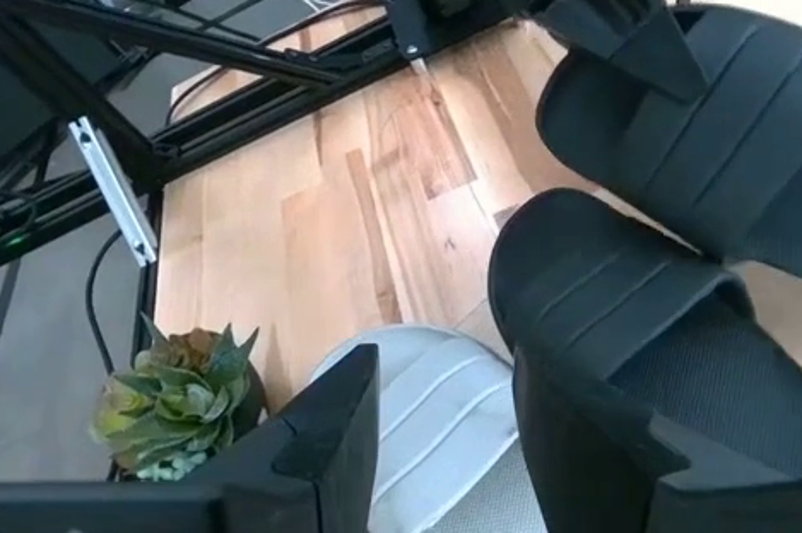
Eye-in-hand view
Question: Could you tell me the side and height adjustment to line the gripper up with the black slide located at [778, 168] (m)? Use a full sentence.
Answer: In the wrist camera view, aligning the jaws with the black slide located at [778, 168] takes a move of 0.145 m right and 0.016 m up.

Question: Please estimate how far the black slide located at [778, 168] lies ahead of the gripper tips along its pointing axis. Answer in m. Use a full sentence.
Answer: Depth-wise, along the approach, the black slide located at [778, 168] lies in front of the fingers by 0.131 m.

